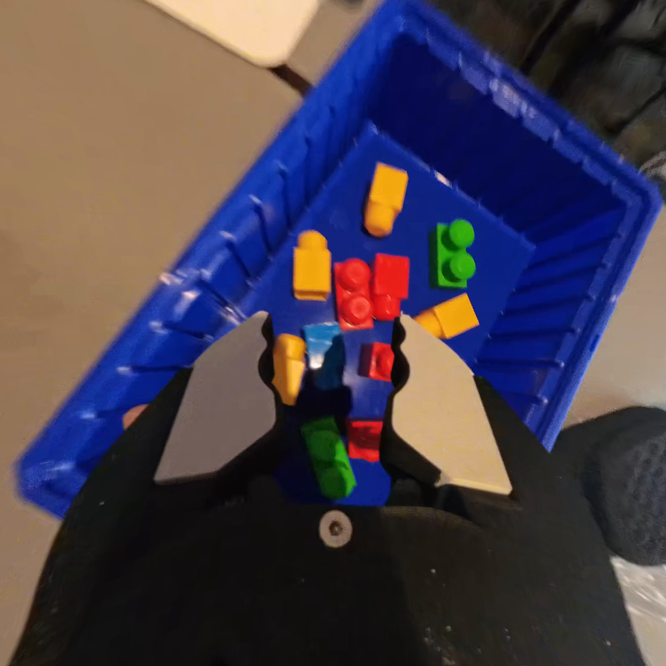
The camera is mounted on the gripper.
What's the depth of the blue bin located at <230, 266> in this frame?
8.1 inches

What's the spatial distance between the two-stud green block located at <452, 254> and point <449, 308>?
2.4 inches

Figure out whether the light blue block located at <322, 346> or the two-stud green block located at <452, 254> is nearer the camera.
the light blue block

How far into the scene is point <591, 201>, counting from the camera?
10.0 inches

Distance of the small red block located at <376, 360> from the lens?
9.4 inches

